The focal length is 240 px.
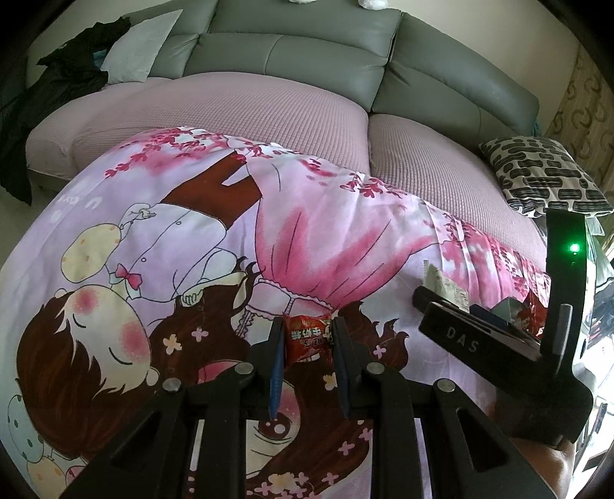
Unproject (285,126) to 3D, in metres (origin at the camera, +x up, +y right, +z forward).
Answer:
(0.244, -0.036, 0.367)

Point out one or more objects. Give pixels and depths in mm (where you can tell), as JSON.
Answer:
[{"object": "black-and-white patterned cushion", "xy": [545, 175]}, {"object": "small red snack packet", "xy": [307, 338], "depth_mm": 103}, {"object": "grey leather sofa", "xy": [292, 42]}]

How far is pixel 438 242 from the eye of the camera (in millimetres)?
249

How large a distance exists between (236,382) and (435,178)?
452mm

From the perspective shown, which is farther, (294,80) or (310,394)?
(294,80)

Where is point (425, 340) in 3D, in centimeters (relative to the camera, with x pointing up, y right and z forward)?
(-6.4, 10.2, 17.4)

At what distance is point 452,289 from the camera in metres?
0.18

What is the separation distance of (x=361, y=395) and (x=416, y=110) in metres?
0.90

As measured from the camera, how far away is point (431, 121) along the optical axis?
0.64m

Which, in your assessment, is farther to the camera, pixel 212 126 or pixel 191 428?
pixel 212 126

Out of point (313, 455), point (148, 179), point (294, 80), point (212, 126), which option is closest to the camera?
point (313, 455)

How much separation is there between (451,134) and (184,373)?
0.97m

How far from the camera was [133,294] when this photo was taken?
0.443 feet

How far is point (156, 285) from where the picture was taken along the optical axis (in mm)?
143

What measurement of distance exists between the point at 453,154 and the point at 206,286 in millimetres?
664

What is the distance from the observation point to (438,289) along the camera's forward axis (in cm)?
18.2

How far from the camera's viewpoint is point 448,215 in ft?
1.01

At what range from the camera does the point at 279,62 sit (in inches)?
23.32
